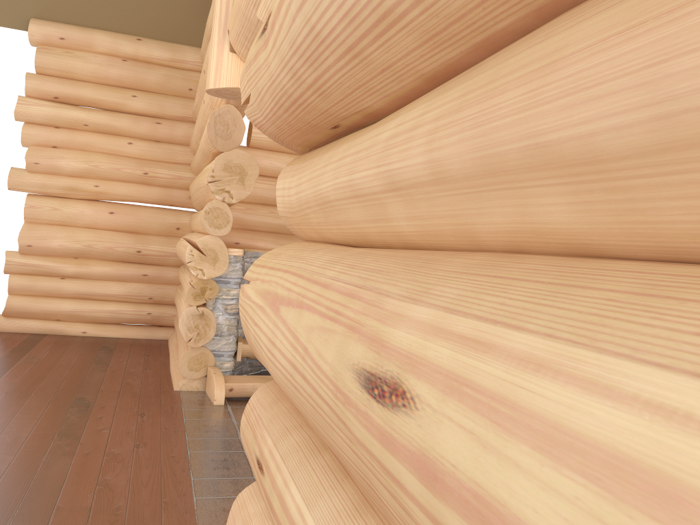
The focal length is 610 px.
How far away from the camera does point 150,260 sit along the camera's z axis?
29.5ft

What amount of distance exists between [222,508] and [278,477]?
2.50 meters

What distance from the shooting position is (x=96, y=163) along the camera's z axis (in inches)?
341

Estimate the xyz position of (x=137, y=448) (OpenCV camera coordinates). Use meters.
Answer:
(-1.57, 1.38, 4.48)

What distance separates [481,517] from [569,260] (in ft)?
1.04

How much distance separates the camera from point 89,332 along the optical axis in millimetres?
8785

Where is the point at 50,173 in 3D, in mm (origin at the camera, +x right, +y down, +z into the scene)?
(-4232, -1262, 8578)

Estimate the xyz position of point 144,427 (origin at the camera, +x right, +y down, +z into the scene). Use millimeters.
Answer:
(-1685, 1354, 4972)

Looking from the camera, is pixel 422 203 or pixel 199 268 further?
pixel 199 268

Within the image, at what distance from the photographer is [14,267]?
8.49 meters

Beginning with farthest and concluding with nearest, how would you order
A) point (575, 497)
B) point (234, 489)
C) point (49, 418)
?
point (49, 418) → point (234, 489) → point (575, 497)

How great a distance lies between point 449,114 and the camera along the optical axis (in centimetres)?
91

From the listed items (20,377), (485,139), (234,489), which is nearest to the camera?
(485,139)

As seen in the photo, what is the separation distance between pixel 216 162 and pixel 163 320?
4.06 meters

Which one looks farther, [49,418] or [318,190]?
[49,418]

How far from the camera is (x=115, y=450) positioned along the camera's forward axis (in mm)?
4408

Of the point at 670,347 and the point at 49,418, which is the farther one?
the point at 49,418

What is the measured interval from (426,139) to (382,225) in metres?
0.30

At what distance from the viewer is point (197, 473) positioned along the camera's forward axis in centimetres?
412

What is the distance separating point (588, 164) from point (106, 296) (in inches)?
358

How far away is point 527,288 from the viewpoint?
2.05ft

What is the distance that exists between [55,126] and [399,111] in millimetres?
8635

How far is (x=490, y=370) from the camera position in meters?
0.55
